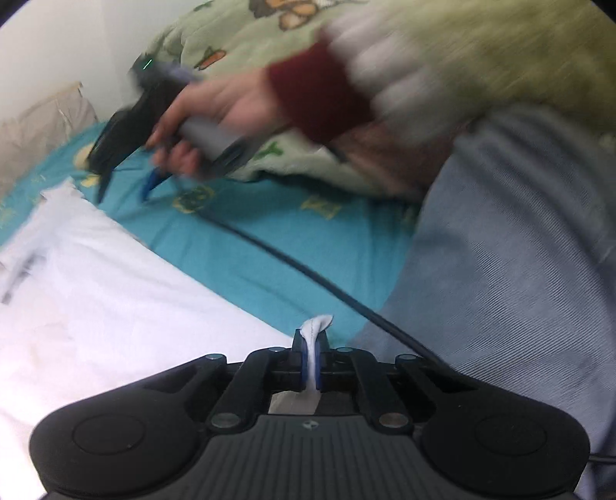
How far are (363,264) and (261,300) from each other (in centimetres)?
9.7

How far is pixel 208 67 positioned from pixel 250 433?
0.45m

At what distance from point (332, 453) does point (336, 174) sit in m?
0.33

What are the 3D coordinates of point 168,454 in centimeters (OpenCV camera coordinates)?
(-3.0, 3.8, 4.3)

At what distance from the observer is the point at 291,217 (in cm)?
31.3

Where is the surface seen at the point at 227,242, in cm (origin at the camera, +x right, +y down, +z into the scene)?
(-9.0, -2.4, 28.6)

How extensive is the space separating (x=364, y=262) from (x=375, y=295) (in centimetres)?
3.6

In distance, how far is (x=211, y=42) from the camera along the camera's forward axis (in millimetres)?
342

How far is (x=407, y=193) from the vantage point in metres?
0.32

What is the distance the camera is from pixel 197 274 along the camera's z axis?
0.26 m

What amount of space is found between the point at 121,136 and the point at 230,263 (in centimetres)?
18.5

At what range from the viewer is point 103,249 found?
274mm

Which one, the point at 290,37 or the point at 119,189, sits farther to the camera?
the point at 119,189

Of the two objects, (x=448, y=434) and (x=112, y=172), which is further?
(x=112, y=172)

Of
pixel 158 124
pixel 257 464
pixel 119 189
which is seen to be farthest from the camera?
pixel 119 189

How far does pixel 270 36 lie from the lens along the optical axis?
30.7cm

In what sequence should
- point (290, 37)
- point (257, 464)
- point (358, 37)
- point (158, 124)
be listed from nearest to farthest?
point (257, 464)
point (358, 37)
point (158, 124)
point (290, 37)

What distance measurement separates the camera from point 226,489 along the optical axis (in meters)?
0.04

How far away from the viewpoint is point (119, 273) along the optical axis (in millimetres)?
250

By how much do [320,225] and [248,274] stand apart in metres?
0.09

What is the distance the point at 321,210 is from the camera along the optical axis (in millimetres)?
322

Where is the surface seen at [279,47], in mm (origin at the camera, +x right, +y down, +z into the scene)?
(-48, -292, 302)

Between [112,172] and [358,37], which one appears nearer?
[358,37]
